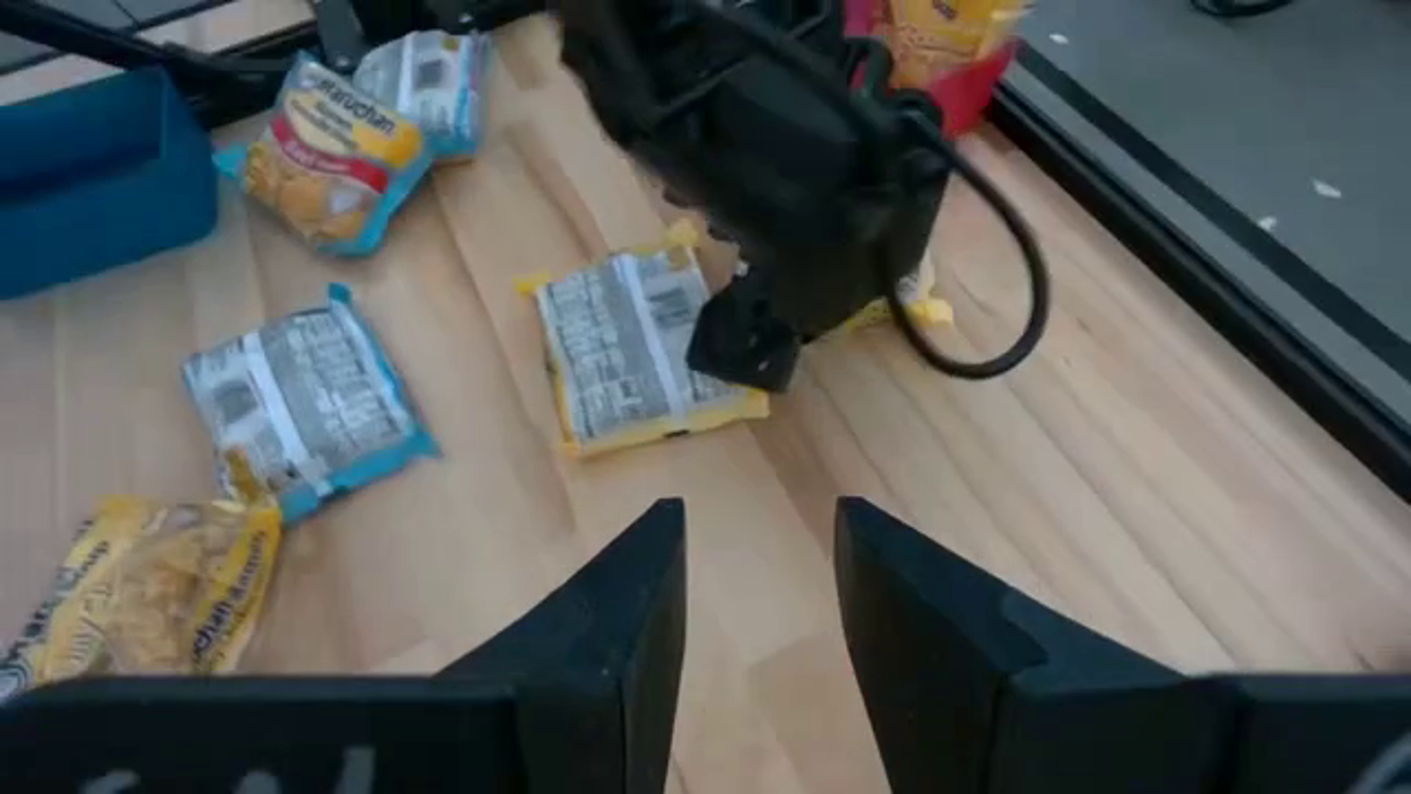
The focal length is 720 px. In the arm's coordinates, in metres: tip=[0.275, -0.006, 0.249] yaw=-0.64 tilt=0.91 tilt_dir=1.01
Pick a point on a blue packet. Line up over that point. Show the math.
Blue packet: at (296, 387)
Going straight down, the gripper lands at: (780, 737)
Offset right in the picture: about -0.269 m
Offset up in the picture: about 0.182 m
Picture right, in the arm's axes = (cos(yaw), sin(yaw)) = (cos(-0.64), sin(-0.64)) = (0.802, -0.597)
Picture up, in the arm's axes = (-sin(yaw), cos(yaw)) = (0.597, 0.802)
Move = offset right * picture right + offset up * picture up = -0.269 * (0.802, -0.597) + 0.182 * (0.597, 0.802) = (-0.107, 0.307) m
New position = tip + move = (0.275, -0.006) + (-0.107, 0.307) = (0.168, 0.301) m
Length of the move = sqrt((-0.107)^2 + 0.307^2) = 0.325 m
Lined up before moving (within 0.02 m)? 0.325 >= 0.02, so no
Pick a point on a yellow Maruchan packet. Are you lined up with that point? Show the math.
Yellow Maruchan packet: at (620, 309)
Going straight down, the gripper lands at: (780, 737)
Offset right in the picture: about -0.082 m
Offset up in the picture: about 0.228 m
Picture right, in the arm's axes = (cos(yaw), sin(yaw)) = (cos(-0.64), sin(-0.64)) = (0.802, -0.597)
Picture up, in the arm's axes = (-sin(yaw), cos(yaw)) = (0.597, 0.802)
Move = offset right * picture right + offset up * picture up = -0.082 * (0.802, -0.597) + 0.228 * (0.597, 0.802) = (0.070, 0.232) m
New position = tip + move = (0.275, -0.006) + (0.070, 0.232) = (0.345, 0.226) m
Length of the move = sqrt(0.070^2 + 0.232^2) = 0.242 m
Lined up (within 0.02 m)? 0.242 >= 0.02, so no
